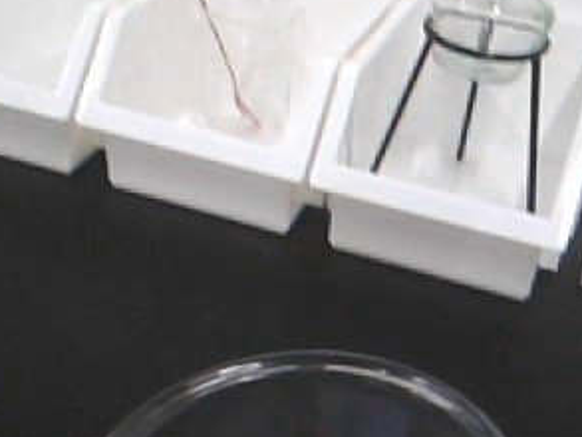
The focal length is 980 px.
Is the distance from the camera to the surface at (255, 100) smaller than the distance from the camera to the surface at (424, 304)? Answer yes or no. No
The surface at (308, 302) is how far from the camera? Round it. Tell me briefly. About 57 cm from the camera.
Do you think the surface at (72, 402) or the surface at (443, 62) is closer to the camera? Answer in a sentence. The surface at (72, 402) is closer.
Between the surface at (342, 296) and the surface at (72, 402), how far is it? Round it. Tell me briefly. approx 18 cm
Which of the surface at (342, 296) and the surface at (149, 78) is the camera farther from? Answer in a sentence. The surface at (149, 78) is farther.
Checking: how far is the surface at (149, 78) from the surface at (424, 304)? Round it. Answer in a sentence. I'd say 25 cm.
